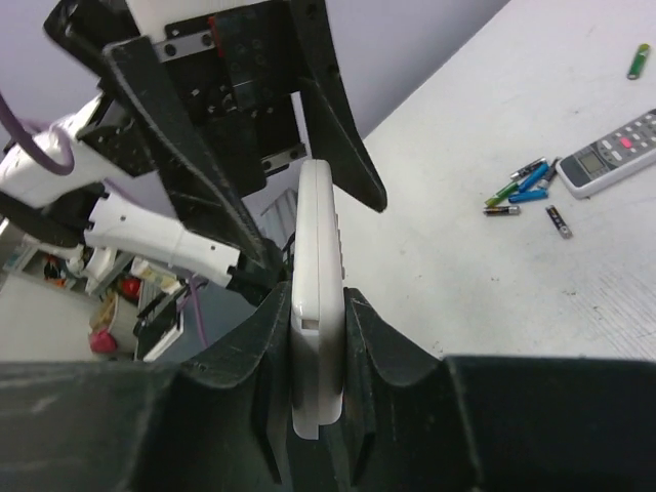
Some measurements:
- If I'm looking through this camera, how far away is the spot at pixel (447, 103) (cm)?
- Roughly 65.8 centimeters
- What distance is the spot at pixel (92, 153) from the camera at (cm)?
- Roughly 34.5 centimeters
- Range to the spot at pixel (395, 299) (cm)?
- Roughly 54.2 centimeters
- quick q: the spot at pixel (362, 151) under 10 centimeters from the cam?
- No
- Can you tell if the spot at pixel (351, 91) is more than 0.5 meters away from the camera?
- Yes
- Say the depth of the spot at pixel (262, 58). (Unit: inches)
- Roughly 8.8 inches
